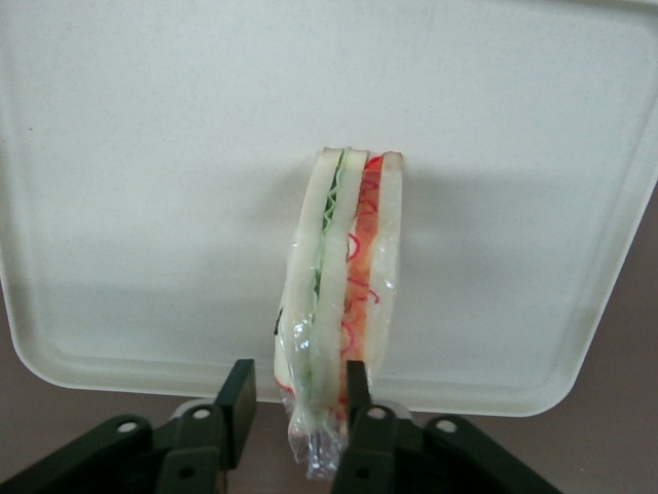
How far into the scene is the spot at pixel x=417, y=230, counting from the camera?
=> 24 centimeters
distance from camera to the tray at x=154, y=186?
=> 23 centimeters
Is the sandwich at x=340, y=278 more distant from the camera than 10 centimeters? (Y/N)
=> Y
Given the spot at pixel x=371, y=82 and the spot at pixel x=290, y=297, return the one farther from the camera.
=> the spot at pixel x=371, y=82
